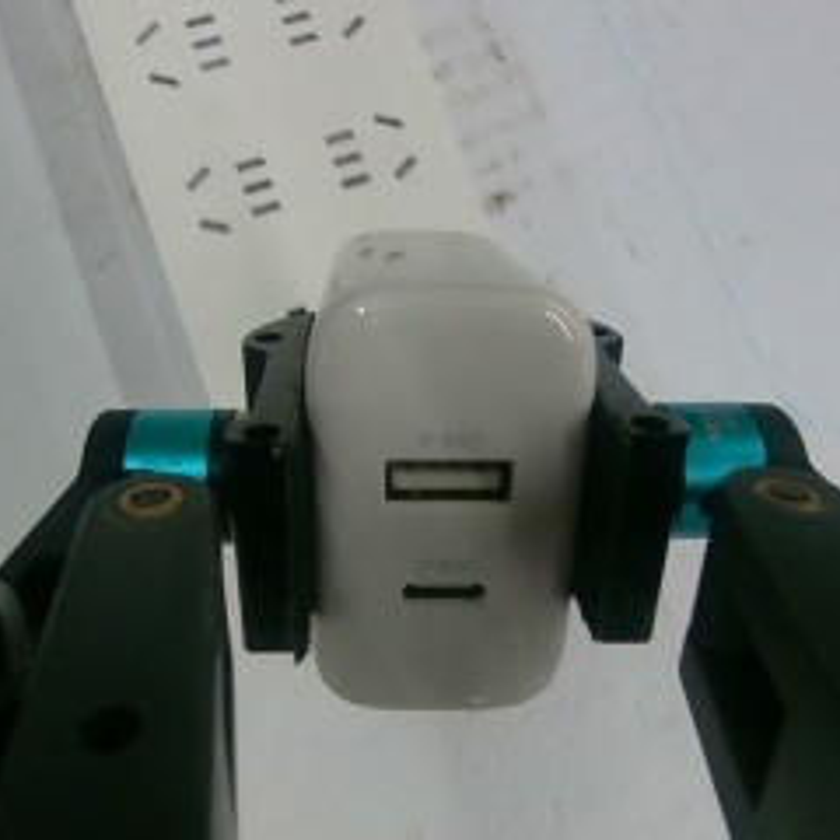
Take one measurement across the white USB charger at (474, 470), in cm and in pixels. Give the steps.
Actual size ≈ 3.3 cm
Opposite edges: (316, 470), (582, 470)
Apparent size = 582 - 316 = 266 px
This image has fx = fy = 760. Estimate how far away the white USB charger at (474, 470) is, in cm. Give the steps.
Distance = focal length * actual size / apparent size = 760 * 3.3 / 266 = 9.4 cm
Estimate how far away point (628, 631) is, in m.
0.09
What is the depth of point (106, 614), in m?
0.06
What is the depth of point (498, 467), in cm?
9.3
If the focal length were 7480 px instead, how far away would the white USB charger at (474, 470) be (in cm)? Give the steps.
Distance = focal length * actual size / apparent size = 7480 * 3.3 / 266 = 92.8 cm
